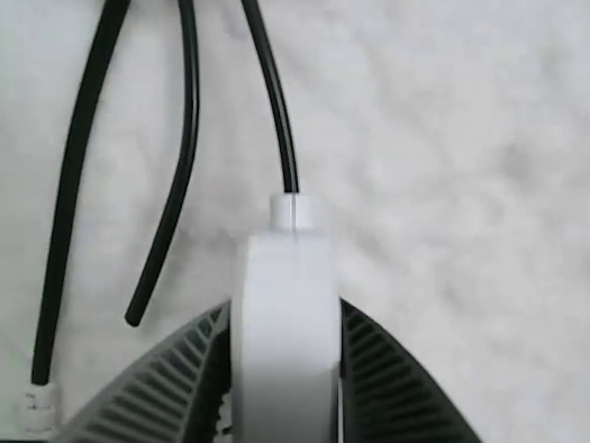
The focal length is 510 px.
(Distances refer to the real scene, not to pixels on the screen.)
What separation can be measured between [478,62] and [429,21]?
0.052 feet

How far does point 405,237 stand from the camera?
144mm

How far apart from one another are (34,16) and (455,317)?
14.4cm

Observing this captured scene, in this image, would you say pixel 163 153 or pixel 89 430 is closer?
pixel 89 430

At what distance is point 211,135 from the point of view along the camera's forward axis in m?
0.14

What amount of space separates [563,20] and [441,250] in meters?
0.06

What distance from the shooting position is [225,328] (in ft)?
0.39

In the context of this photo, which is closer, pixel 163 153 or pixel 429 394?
pixel 429 394

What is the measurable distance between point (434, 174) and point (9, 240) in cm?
12.7

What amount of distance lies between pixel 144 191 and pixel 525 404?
13.0 cm

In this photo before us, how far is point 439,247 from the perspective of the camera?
14.5 centimetres

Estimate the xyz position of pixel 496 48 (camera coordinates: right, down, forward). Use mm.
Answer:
(50, -43, 130)

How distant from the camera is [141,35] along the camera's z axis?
13.5 cm

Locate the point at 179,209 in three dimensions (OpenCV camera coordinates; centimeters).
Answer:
(-3.3, -0.3, 14.5)

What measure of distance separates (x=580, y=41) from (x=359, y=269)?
0.262ft

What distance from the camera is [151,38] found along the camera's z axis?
0.14 meters

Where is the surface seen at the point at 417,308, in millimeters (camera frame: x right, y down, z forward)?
(36, 25, 150)

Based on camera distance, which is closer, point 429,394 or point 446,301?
point 429,394

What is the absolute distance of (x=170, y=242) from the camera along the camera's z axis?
0.15m

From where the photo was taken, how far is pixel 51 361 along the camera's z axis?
16.4 centimetres

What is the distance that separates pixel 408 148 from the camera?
0.14m
